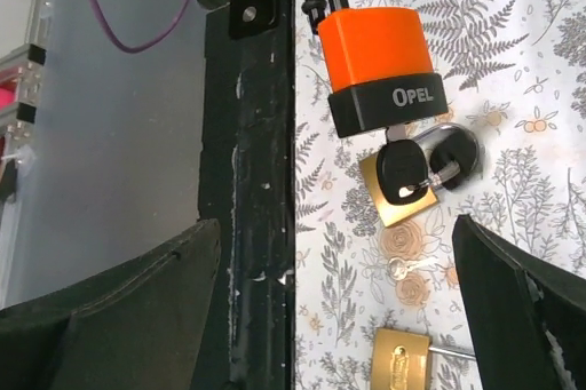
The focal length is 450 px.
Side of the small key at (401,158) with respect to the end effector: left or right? Right.
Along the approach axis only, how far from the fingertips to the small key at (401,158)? About 0.9 inches.
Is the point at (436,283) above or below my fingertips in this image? Below.
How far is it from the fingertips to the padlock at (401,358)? About 9.5 inches.
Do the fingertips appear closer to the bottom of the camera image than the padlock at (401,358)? No.
